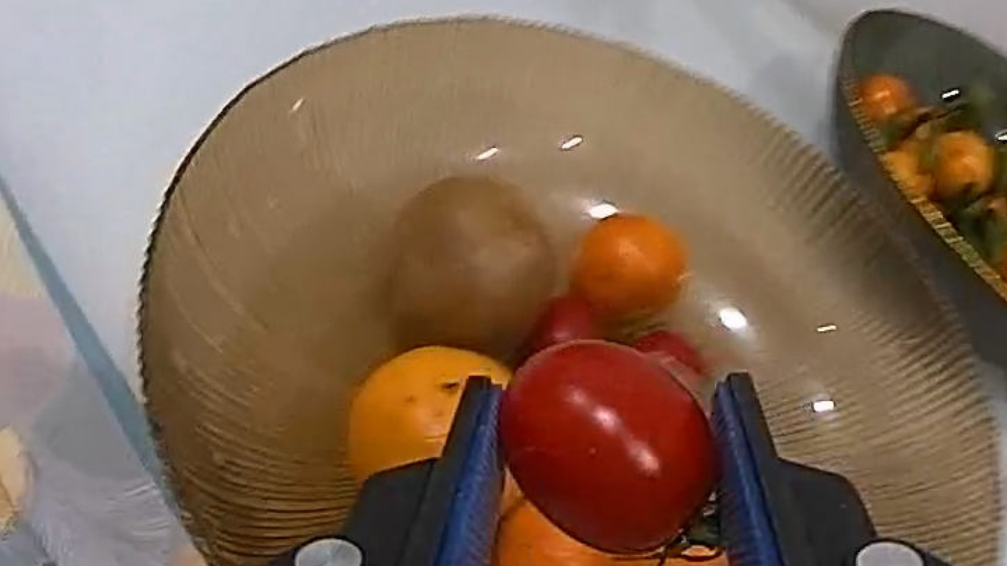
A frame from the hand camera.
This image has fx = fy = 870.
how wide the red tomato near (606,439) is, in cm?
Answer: around 3.1 cm
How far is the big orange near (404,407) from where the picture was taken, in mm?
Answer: around 226 mm
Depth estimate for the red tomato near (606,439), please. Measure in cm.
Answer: around 11.0 cm
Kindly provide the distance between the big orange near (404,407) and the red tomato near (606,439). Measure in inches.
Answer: around 5.1 in
